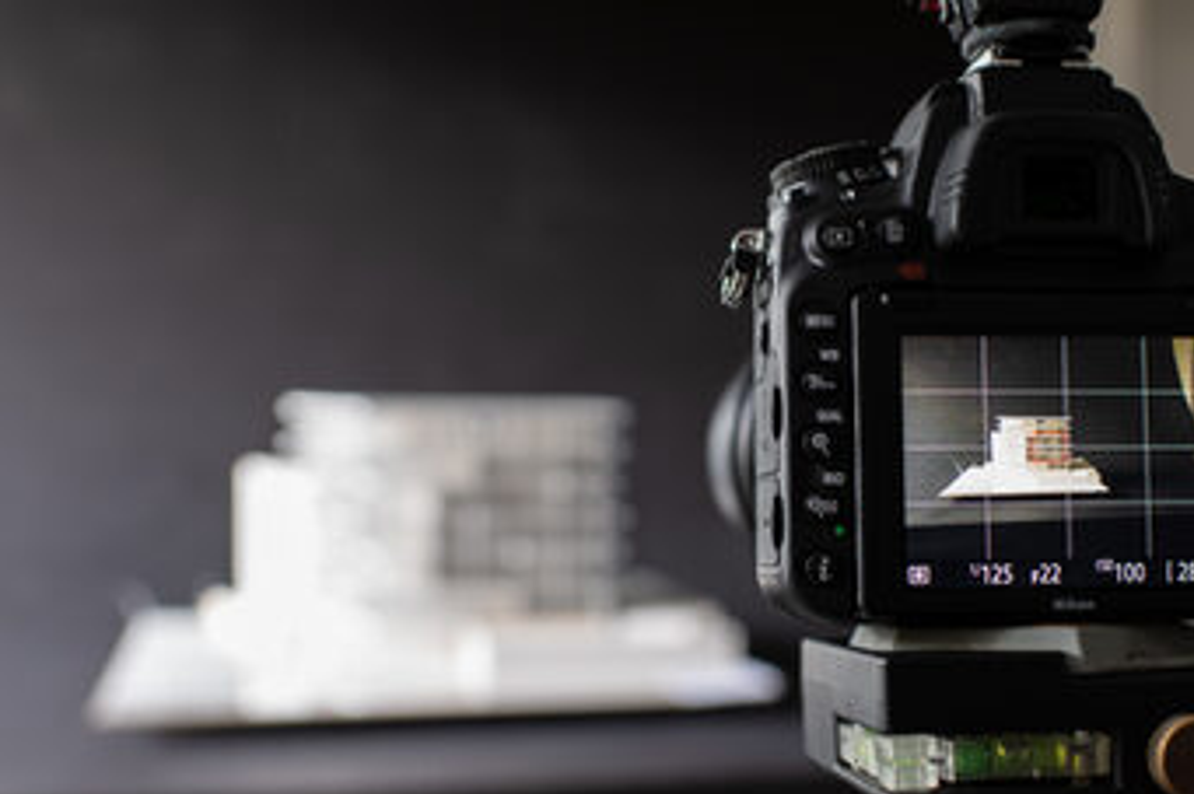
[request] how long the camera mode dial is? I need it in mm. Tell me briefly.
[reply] Probably 25 mm.
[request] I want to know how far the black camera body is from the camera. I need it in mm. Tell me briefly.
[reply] About 505 mm from the camera.
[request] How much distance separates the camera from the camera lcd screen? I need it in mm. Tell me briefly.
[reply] Looks like 504 mm.
